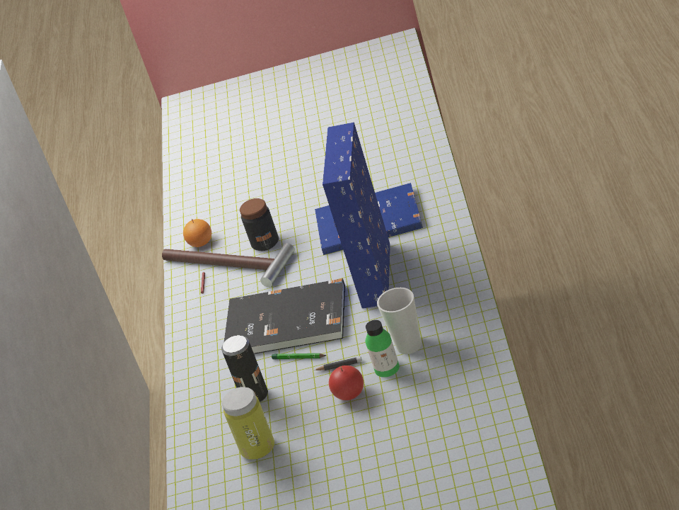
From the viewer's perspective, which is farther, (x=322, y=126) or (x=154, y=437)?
(x=154, y=437)

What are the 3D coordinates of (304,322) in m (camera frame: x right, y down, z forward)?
(-0.068, 0.131, 3.009)

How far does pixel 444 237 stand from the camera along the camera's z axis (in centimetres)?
314.0

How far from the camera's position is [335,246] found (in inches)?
125.45

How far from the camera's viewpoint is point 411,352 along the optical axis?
113.68 inches

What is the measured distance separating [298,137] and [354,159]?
2.193 feet

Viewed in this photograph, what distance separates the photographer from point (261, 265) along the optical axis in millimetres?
3193

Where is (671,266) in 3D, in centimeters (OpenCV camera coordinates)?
(92.5, 3.3, 431.3)

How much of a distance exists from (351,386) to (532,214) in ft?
6.478

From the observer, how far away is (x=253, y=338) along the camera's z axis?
9.873ft

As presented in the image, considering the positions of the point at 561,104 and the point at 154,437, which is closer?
the point at 154,437

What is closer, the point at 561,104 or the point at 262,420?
the point at 262,420

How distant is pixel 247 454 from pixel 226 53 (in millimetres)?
1368

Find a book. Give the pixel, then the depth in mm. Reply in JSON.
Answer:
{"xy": [288, 316], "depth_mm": 3037}

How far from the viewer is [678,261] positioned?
14.179 ft

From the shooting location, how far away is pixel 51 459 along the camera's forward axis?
3.319m

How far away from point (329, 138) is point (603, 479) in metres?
1.294

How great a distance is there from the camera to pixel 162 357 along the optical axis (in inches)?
179.88

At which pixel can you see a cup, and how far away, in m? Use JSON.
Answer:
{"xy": [401, 319], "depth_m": 2.827}
